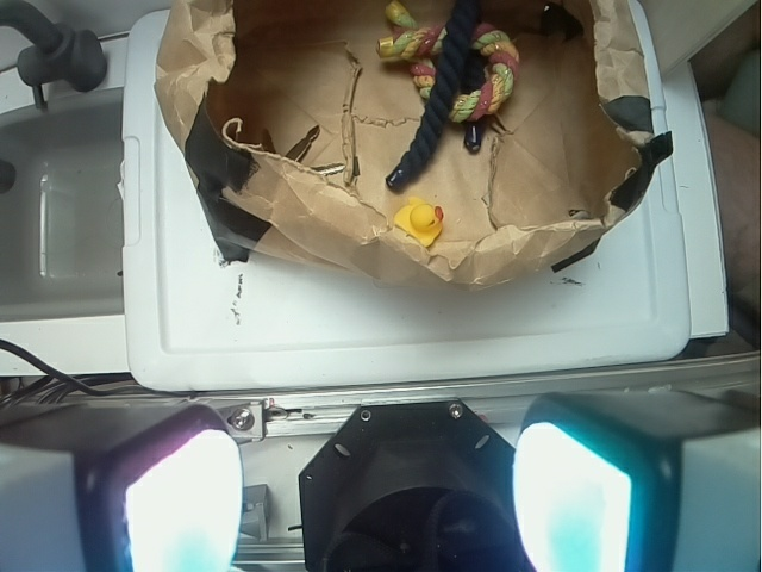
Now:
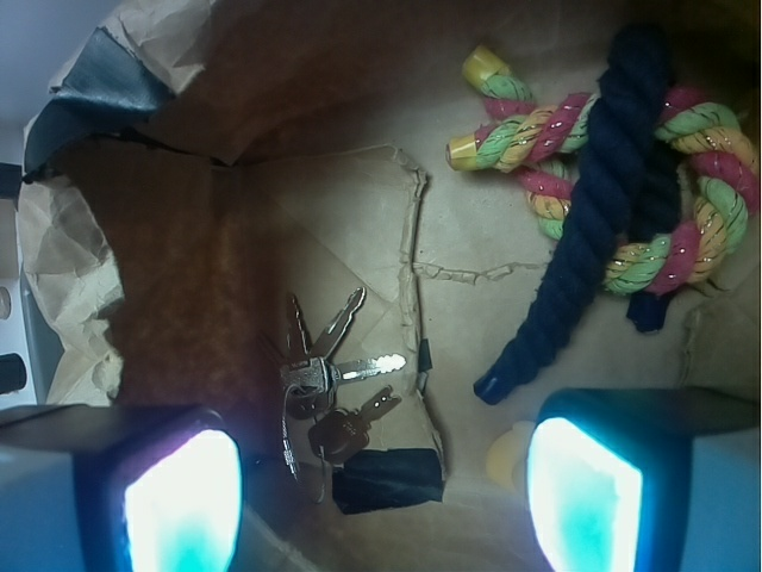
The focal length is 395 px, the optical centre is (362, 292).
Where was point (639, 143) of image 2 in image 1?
[465, 32]
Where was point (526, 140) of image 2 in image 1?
[418, 39]
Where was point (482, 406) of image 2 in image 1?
[389, 196]
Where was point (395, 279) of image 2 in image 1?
[339, 121]
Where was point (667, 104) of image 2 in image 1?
[478, 30]
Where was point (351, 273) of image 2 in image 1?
[311, 118]
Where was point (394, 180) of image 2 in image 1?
[342, 66]
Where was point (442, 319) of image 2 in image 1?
[366, 146]
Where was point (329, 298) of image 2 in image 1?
[294, 133]
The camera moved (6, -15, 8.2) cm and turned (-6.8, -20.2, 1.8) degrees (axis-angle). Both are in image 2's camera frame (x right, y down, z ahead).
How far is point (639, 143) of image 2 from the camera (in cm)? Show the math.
In image 1: (465, 32)
Lens distortion: too large to triangulate
Estimated depth ≈ 9.7 cm
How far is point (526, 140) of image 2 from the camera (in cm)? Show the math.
In image 1: (418, 39)
Lens distortion: too large to triangulate
Estimated depth ≈ 12.6 cm
